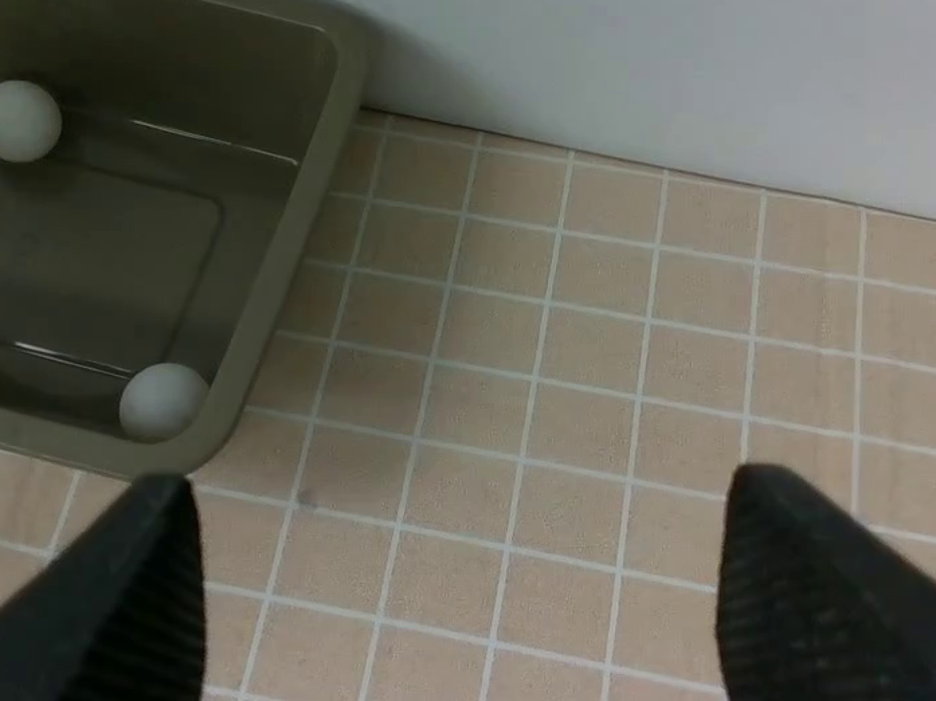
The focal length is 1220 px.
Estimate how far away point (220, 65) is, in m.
0.578
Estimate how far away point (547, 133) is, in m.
0.613
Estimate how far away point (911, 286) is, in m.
0.575
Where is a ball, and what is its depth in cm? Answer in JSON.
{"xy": [19, 117], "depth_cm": 58.9}
